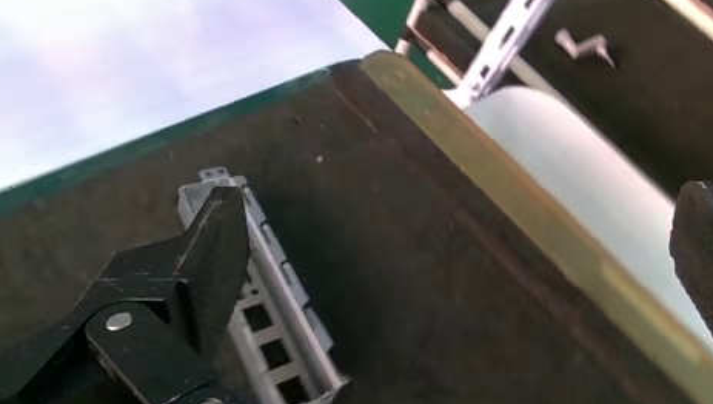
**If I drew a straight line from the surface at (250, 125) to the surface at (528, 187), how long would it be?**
0.183 metres

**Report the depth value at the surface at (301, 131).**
0.418 metres

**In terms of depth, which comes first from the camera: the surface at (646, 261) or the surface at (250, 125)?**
the surface at (250, 125)

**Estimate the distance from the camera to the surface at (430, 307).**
0.370 metres

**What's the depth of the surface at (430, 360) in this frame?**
0.351 metres

